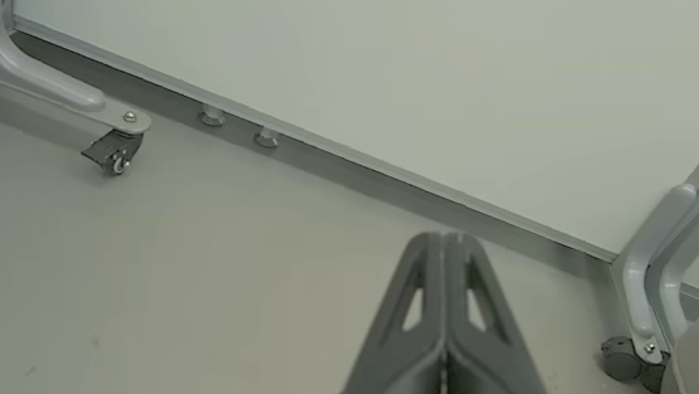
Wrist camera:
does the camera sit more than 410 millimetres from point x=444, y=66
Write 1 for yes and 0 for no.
1

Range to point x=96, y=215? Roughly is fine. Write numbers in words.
seven hundred fifty millimetres

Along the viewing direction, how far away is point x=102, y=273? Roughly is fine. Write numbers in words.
six hundred ninety millimetres

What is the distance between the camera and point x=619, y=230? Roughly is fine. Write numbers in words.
nine hundred twelve millimetres

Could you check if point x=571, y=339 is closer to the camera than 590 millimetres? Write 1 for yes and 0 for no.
0

